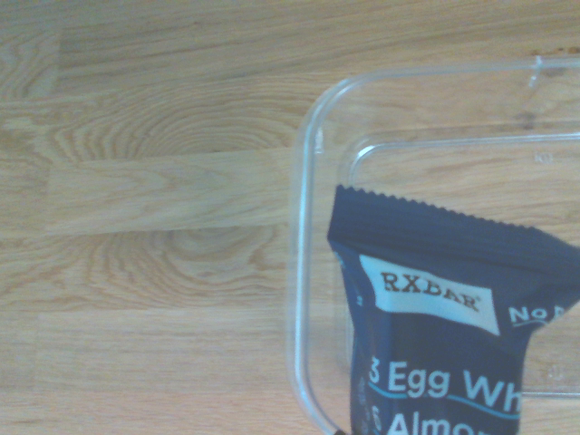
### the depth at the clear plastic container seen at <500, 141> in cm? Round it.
33 cm

